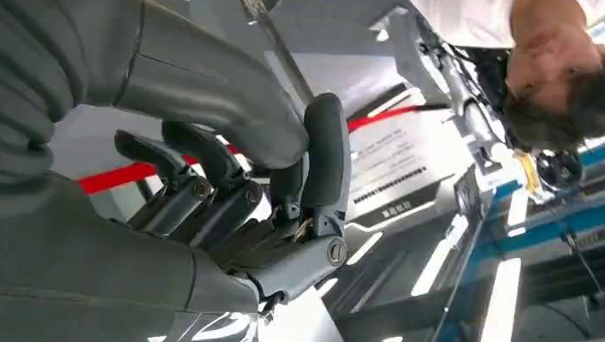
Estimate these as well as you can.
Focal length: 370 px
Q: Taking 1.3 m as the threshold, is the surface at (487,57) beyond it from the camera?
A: Yes
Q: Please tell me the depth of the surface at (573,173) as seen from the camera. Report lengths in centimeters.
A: 183.1 cm
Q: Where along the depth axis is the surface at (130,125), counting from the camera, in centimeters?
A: 277.5 cm
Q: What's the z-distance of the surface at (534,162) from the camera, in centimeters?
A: 184.1 cm
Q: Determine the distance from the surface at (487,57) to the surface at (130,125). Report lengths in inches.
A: 94.7 in
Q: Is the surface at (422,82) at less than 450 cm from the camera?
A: Yes
